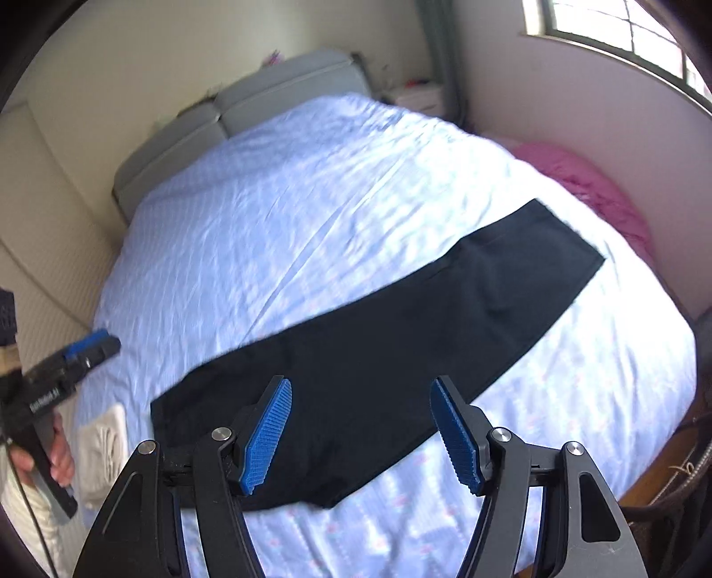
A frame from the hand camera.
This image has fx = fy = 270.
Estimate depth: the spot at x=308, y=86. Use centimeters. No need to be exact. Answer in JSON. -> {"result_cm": 120}
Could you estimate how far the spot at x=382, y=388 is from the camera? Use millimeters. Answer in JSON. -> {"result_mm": 364}
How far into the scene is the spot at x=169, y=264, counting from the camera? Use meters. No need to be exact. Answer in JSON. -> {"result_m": 0.73}
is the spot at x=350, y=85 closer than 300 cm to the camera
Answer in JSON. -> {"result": true}
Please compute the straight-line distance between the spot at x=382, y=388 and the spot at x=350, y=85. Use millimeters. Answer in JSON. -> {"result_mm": 1690}
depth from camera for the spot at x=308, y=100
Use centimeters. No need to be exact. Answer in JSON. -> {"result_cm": 123}
